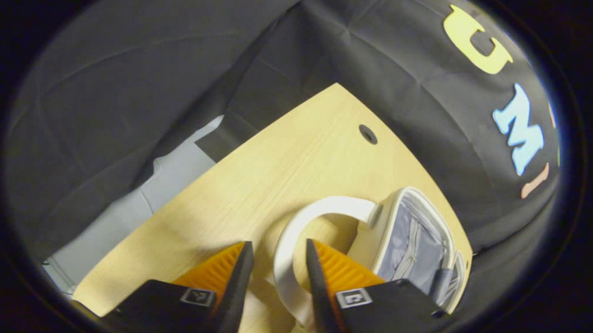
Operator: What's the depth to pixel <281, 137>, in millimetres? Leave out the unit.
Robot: 293
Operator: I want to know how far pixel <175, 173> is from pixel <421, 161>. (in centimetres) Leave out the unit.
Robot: 133.8
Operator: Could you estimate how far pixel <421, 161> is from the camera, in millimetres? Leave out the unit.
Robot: 758
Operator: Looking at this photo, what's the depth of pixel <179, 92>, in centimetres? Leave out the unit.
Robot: 60.1
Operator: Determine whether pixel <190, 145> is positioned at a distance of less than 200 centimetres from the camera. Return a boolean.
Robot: True
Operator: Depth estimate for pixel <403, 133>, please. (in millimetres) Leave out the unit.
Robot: 743
